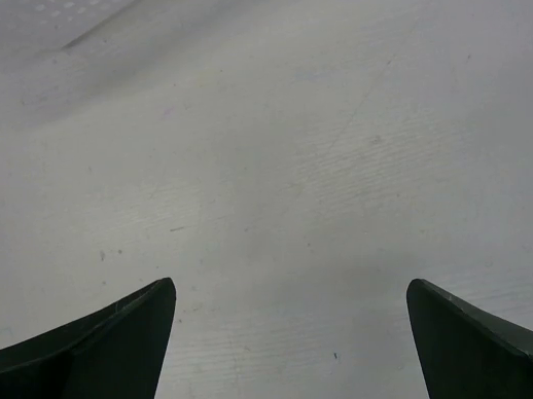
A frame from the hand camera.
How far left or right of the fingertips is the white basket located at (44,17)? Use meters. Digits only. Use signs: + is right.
-0.157
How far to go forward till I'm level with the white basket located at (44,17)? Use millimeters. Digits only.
189
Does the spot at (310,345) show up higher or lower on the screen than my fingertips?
lower
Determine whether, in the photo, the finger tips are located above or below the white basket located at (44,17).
below
